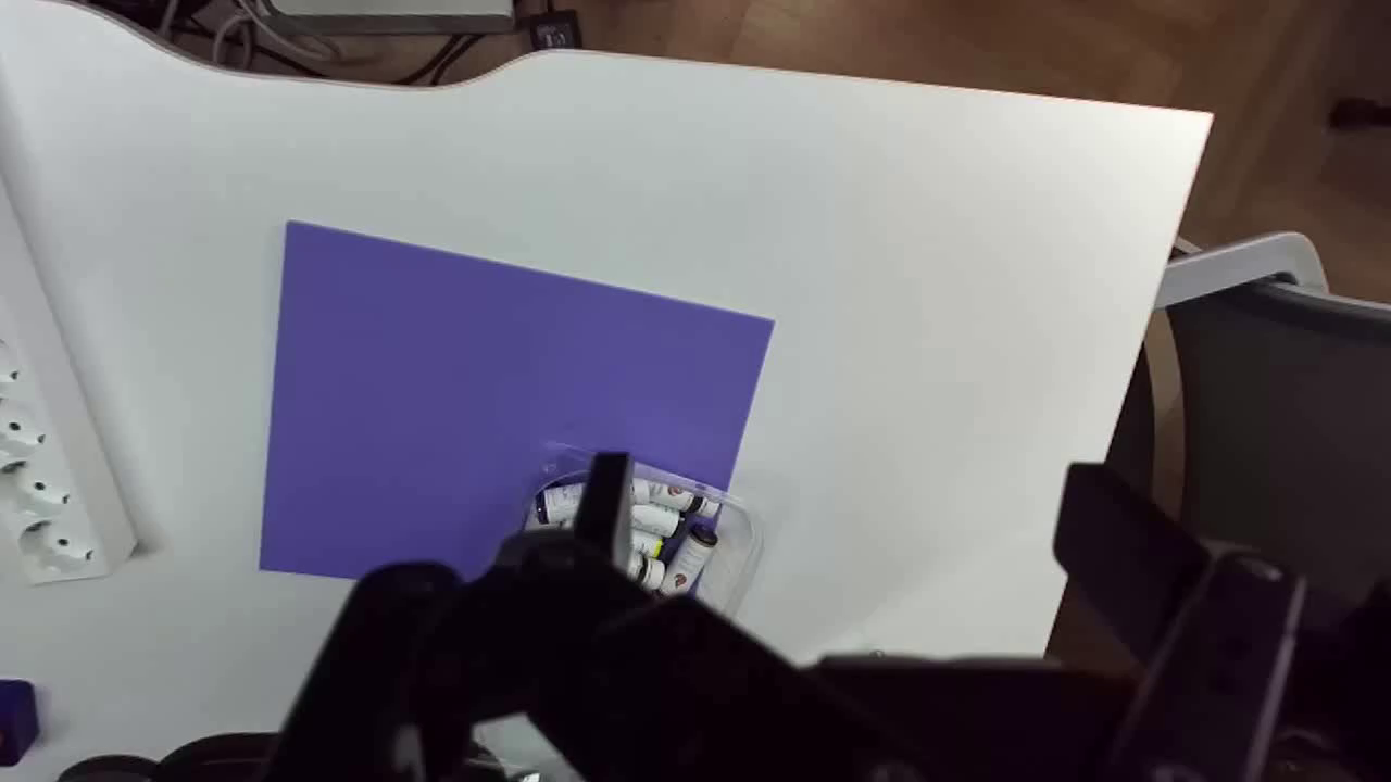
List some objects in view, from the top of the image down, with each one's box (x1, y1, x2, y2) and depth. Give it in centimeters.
1. white power strip: [0, 181, 135, 583]; 50.4 cm
2. purple sheet: [261, 223, 773, 578]; 54.8 cm
3. gray chair: [1156, 234, 1391, 598]; 81.2 cm
4. clear plastic container: [518, 443, 762, 617]; 65.8 cm
5. small white bottle: [651, 483, 720, 518]; 59.1 cm
6. small white bottle: [660, 525, 718, 595]; 61.0 cm
7. dark blue box: [0, 680, 39, 767]; 56.7 cm

